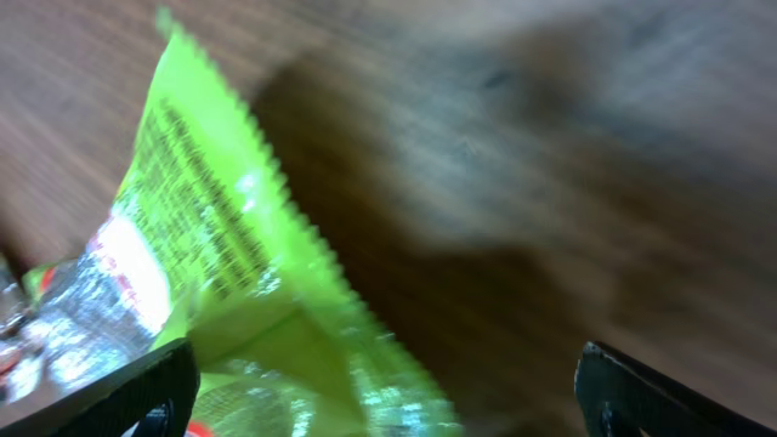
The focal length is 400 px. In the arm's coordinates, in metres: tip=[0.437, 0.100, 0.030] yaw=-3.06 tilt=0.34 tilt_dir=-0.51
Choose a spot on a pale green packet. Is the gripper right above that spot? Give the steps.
Pale green packet: pixel (311, 375)
Spot straight below the gripper: (391, 347)
Offset right in the picture ≈ -0.019 m
Offset up in the picture ≈ -0.007 m
Picture right, in the arm's axes = (cos(yaw), sin(yaw)) = (cos(-3.06), sin(-3.06)) = (-0.997, -0.082)
Picture up, in the arm's axes = (-sin(yaw), cos(yaw)) = (0.082, -0.997)
Move = offset right * picture right + offset up * picture up = -0.019 * (-0.997, -0.082) + (-0.007) * (0.082, -0.997) = (0.018, 0.009) m
Goal = tip + move = (0.437, 0.100) + (0.018, 0.009) = (0.455, 0.109) m
Length of the move = sqrt(0.018^2 + 0.009^2) = 0.02012 m
Lined up (within 0.02 m)? 0.02012 >= 0.02, so no
